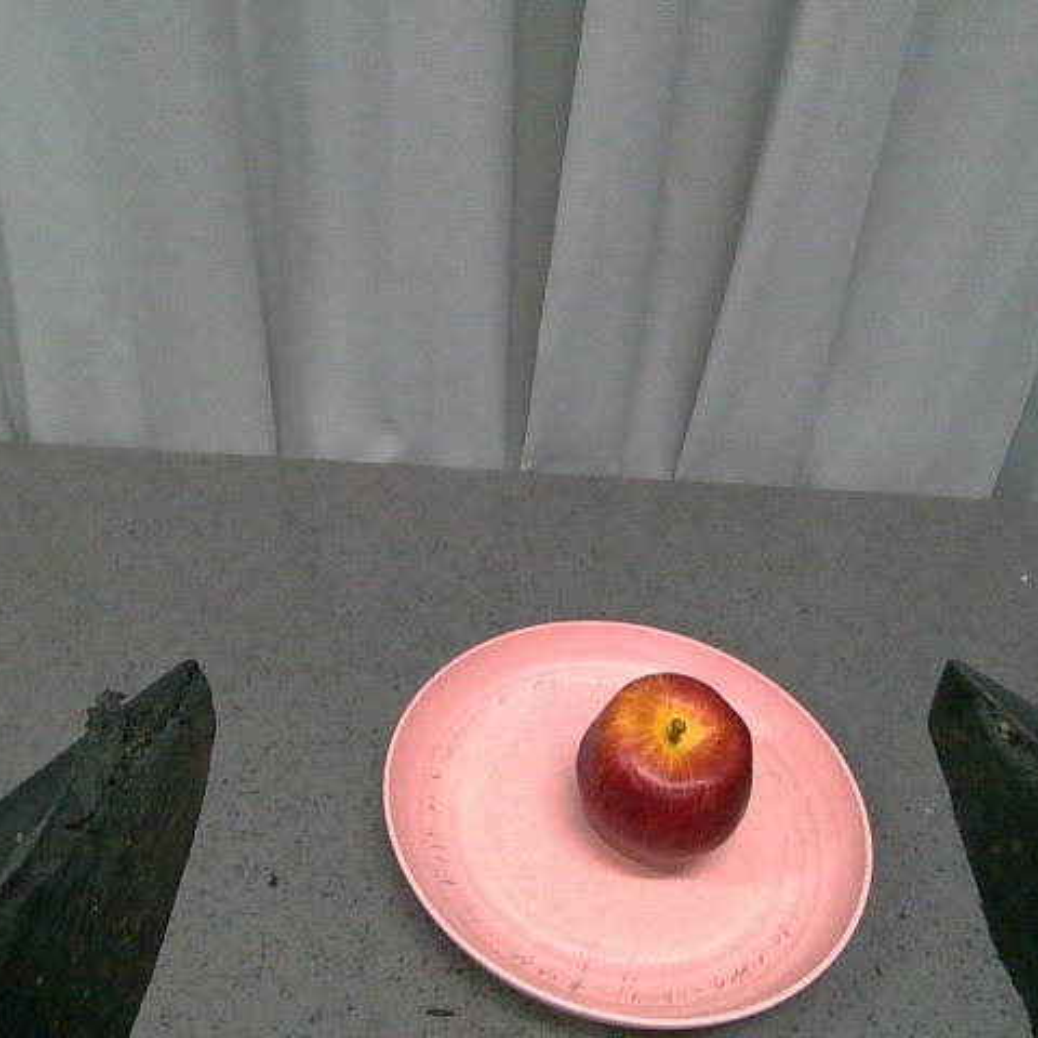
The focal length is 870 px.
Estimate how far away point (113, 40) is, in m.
0.543
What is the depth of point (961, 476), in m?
0.710
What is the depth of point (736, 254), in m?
0.613
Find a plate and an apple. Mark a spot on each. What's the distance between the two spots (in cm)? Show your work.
Plate: pixel (617, 941), depth: about 36.8 cm
Apple: pixel (664, 757), depth: about 36.6 cm
Difference in the image plane: about 8.2 cm
Depth difference = 36.8 - 36.6 = 0.2 cm
Total distance = sqrt(difference in the image plane^2 + depth difference^2) = sqrt(8.2^2 + 0.2^2) = 8.2 cm
